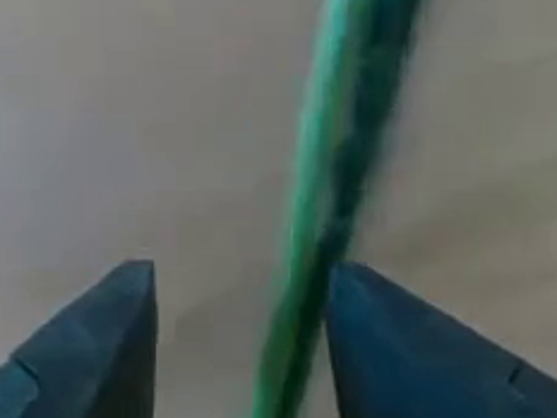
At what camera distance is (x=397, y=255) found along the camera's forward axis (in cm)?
12.7

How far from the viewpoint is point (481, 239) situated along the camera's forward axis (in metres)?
0.128

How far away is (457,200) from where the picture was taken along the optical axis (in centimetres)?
12.7

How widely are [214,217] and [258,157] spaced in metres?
0.012

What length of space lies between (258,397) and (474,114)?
0.186ft

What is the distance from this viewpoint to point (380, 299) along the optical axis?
96 mm

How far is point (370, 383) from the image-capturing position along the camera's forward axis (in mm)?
92

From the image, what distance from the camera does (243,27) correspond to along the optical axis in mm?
121

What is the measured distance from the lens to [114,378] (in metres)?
0.072

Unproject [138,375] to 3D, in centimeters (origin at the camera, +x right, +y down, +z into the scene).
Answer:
(-1.5, 1.8, 8.4)

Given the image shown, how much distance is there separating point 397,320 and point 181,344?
0.048m

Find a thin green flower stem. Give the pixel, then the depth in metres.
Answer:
(354, 15), 0.122 metres

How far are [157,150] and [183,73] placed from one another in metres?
0.013

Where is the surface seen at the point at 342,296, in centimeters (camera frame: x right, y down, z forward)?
(0.8, 1.1, 10.3)

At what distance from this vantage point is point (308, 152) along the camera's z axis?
4.89 inches
